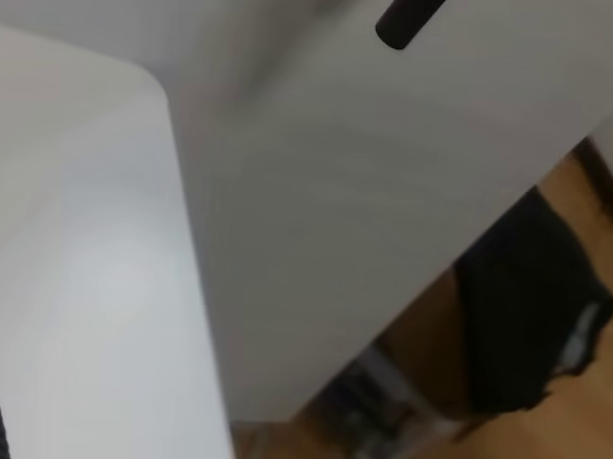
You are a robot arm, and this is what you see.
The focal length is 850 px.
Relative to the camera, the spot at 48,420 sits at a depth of 398 mm.
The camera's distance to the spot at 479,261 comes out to 1140 mm.
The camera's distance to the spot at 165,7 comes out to 601 mm.
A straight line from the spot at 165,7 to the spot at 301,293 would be 445 mm long.
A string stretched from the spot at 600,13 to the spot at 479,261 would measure 496 mm.
